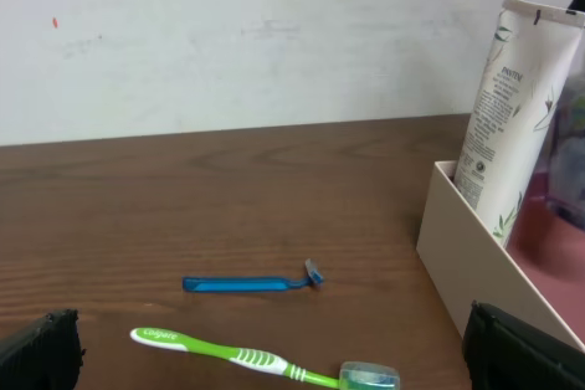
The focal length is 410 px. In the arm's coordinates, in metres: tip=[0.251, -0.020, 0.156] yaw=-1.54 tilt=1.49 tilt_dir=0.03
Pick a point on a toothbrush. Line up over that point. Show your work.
Toothbrush: at (367, 383)
Spot straight below the gripper: below the picture
Error right in the picture: about 0.064 m
Error up in the picture: about 0.086 m
Picture right, in the arm's axes = (cos(yaw), sin(yaw)) = (cos(-1.54), sin(-1.54)) = (0.031, -1.000)
Picture up, in the arm's axes = (-sin(yaw), cos(yaw)) = (1.000, 0.031)
Move = error right * picture right + error up * picture up = 0.064 * (0.031, -1.000) + 0.086 * (1.000, 0.031) = (0.088, -0.061) m
Target = tip + move = (0.251, -0.020) + (0.088, -0.061) = (0.339, -0.081) m
Length of the move = sqrt(0.088^2 + (-0.061)^2) = 0.107 m
Lined up already (within 0.02 m)? 0.107 >= 0.02, so no
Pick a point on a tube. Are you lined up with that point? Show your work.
Tube: at (538, 29)
Spot straight below the gripper: below the picture
Error right in the picture: about 0.162 m
Error up in the picture: about 0.183 m
Picture right, in the arm's axes = (cos(yaw), sin(yaw)) = (cos(-1.54), sin(-1.54)) = (0.031, -1.000)
Picture up, in the arm's axes = (-sin(yaw), cos(yaw)) = (1.000, 0.031)
Move = error right * picture right + error up * picture up = 0.162 * (0.031, -1.000) + 0.183 * (1.000, 0.031) = (0.188, -0.156) m
Target = tip + move = (0.251, -0.020) + (0.188, -0.156) = (0.439, -0.176) m
Length of the move = sqrt(0.188^2 + (-0.156)^2) = 0.244 m
Lined up (within 0.02 m)? 0.244 >= 0.02, so no
